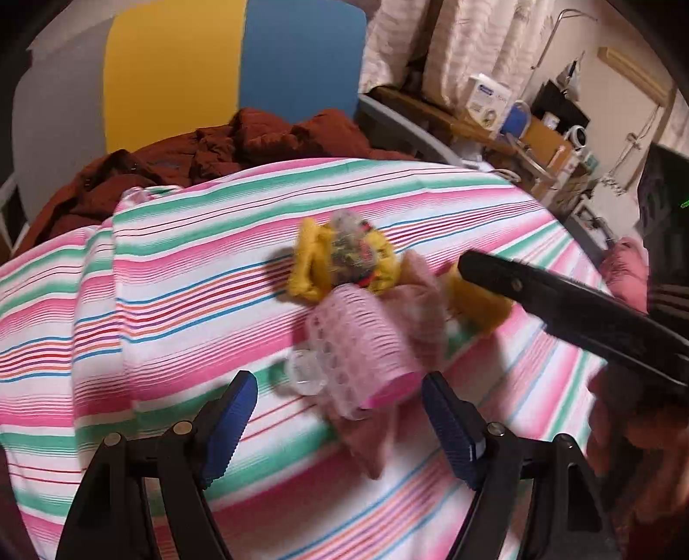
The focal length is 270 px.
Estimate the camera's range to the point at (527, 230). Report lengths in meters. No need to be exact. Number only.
0.38
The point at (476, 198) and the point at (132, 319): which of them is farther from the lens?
point at (476, 198)
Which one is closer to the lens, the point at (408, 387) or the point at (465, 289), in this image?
point at (408, 387)
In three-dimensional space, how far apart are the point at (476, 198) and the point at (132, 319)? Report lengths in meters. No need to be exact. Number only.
0.44
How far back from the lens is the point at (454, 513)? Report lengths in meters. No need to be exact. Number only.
0.11
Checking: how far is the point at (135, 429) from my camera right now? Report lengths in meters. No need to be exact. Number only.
0.09
